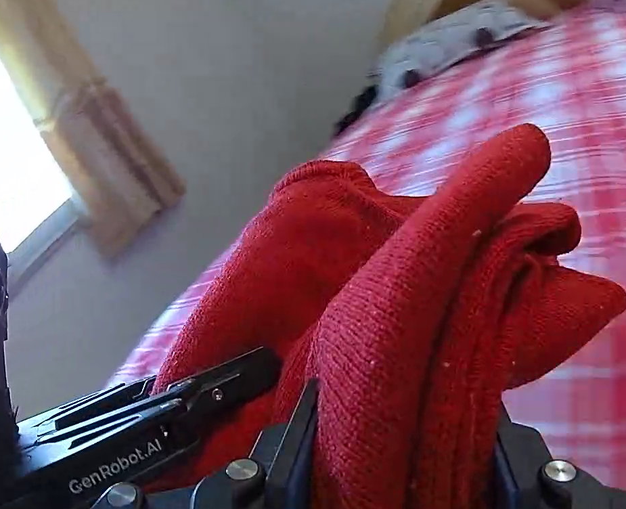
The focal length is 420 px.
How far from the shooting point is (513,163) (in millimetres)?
107

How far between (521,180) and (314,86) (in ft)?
7.114

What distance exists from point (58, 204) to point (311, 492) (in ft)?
5.396

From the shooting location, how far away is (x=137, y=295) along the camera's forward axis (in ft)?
4.876

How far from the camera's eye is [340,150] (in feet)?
3.307

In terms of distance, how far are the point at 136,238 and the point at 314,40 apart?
4.173 feet

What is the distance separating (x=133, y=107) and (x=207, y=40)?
0.542m

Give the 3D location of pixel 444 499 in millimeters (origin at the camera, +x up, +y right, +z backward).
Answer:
(-52, 26, -74)

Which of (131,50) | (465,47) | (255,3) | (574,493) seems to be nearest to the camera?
(574,493)

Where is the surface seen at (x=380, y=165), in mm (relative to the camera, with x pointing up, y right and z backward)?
(156, 115, -709)

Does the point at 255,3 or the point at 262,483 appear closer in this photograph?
the point at 262,483

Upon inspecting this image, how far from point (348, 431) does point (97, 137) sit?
1.532 meters

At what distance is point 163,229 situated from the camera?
5.194ft

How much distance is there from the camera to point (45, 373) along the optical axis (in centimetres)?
122.2

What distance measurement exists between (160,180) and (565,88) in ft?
4.508

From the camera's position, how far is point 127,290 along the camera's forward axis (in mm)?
1465

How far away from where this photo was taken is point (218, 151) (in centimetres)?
178.0

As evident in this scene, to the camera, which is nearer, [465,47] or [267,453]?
[267,453]

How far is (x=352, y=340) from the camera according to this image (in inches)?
3.85

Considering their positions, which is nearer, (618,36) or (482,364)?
(482,364)

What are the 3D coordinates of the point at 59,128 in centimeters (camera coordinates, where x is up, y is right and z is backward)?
(46.1, -95.0, -127.3)

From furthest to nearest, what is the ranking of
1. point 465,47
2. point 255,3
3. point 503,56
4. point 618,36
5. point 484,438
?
point 255,3
point 465,47
point 503,56
point 618,36
point 484,438

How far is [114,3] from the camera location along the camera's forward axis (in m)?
1.465
